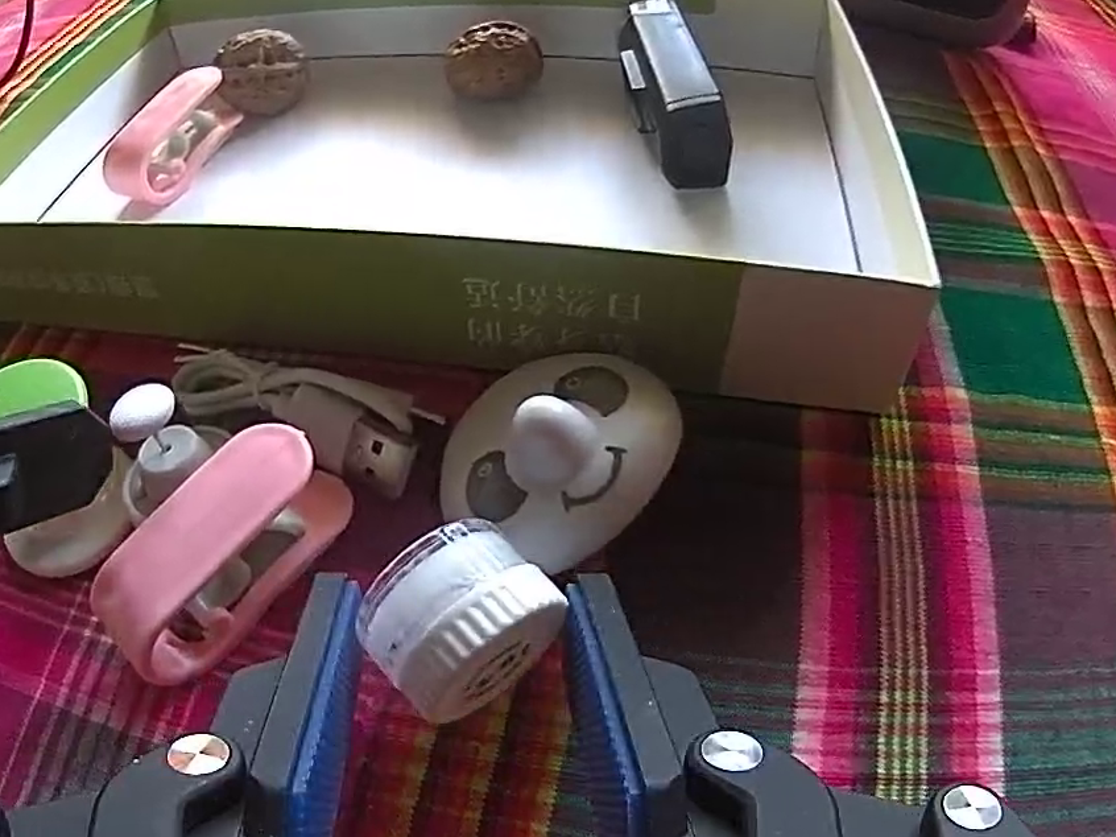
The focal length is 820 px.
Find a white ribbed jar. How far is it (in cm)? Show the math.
Pixel: (461, 633)
Edge pixels: (390, 682), (522, 557)
Size in the image = √((522 - 390)² + (682 - 557)²) = 182 px
True size ≈ 2.5 cm
Depth = focal length × true size / size in the image = 820 × 2.5 / 182 = 11.3 cm
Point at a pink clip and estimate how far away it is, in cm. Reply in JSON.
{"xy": [210, 553], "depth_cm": 12.2}
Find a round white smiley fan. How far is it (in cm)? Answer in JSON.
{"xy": [566, 435], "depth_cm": 12.7}
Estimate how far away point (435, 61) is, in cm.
26.3
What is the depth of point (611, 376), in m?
0.138
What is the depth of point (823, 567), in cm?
13.2
